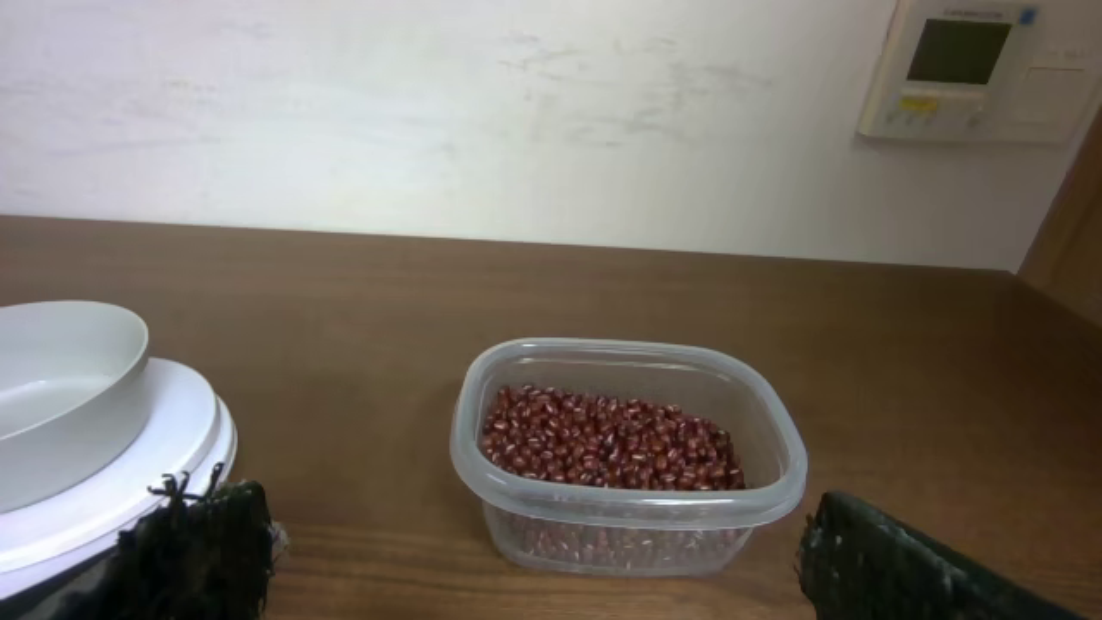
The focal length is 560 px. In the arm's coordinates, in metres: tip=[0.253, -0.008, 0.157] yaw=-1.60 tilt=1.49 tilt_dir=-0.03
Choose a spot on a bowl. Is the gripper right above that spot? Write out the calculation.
Bowl: at (74, 343)
Going straight down, the gripper lands: below the image
Offset right in the image: about -0.252 m
Offset up in the image: about 0.185 m
Image right, in the arm's axes = (cos(yaw), sin(yaw)) = (cos(-1.60), sin(-1.60)) = (-0.029, -1.000)
Image up, in the arm's axes = (-sin(yaw), cos(yaw)) = (1.000, -0.029)
Move = offset right * image right + offset up * image up = -0.252 * (-0.029, -1.000) + 0.185 * (1.000, -0.029) = (0.192, 0.247) m
Target = tip + move = (0.253, -0.008) + (0.192, 0.247) = (0.445, 0.239) m
Length of the move = sqrt(0.192^2 + 0.247^2) = 0.313 m
Lined up (within 0.02 m)? 0.313 >= 0.02, so no
